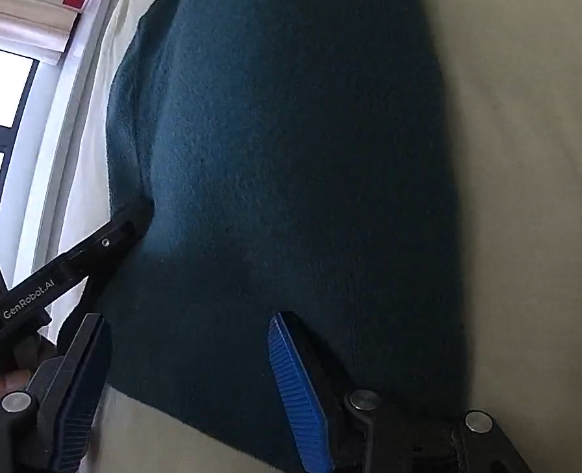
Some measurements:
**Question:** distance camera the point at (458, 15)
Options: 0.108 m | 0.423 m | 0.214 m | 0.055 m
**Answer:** 0.108 m

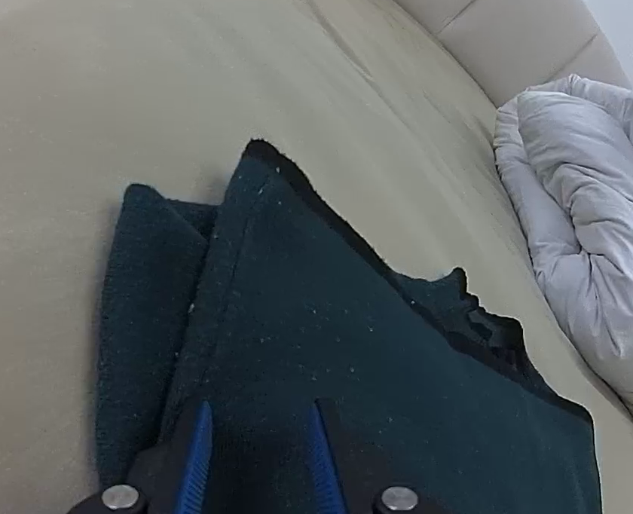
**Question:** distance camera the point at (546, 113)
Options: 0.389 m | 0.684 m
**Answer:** 0.684 m

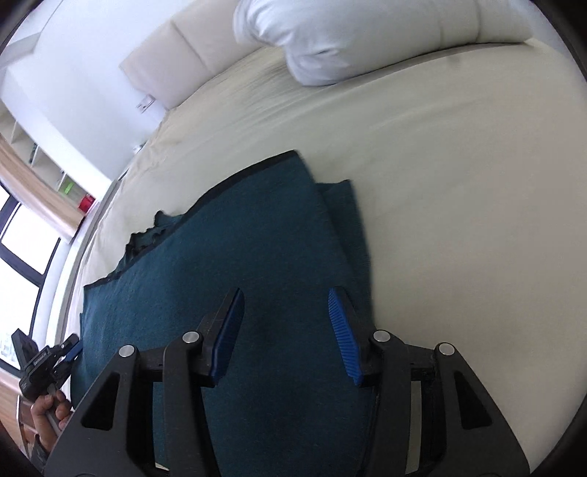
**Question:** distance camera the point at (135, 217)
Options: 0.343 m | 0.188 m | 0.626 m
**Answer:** 0.343 m

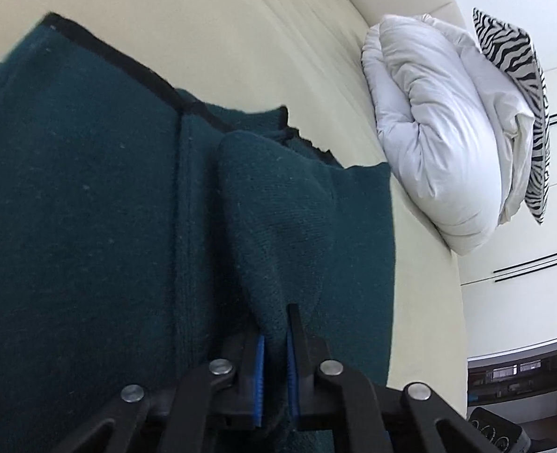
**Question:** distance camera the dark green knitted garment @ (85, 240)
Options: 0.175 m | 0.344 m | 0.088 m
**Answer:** 0.088 m

